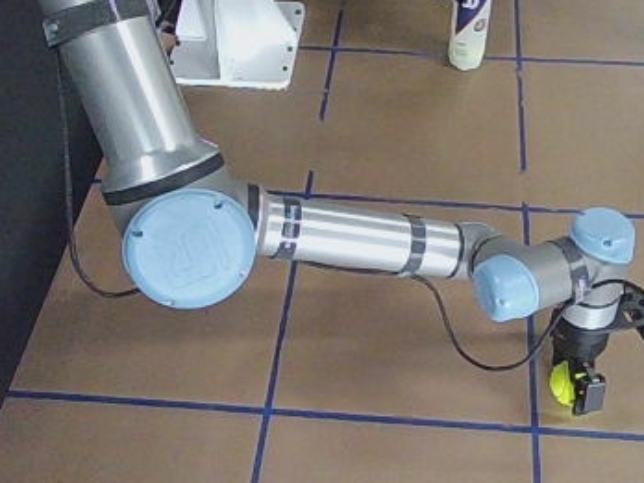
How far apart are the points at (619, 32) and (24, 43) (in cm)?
118.5
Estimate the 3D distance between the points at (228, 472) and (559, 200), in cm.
72.1
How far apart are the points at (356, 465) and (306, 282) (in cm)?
31.5
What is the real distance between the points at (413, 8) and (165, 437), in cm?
104.7
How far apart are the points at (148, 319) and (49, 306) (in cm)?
16.9
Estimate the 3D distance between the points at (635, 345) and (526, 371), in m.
0.183
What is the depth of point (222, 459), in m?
0.983
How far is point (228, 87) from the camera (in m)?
1.410
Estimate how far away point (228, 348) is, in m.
1.078
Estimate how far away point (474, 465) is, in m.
0.979
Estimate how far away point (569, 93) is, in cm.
140.6
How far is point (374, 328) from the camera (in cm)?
109.9
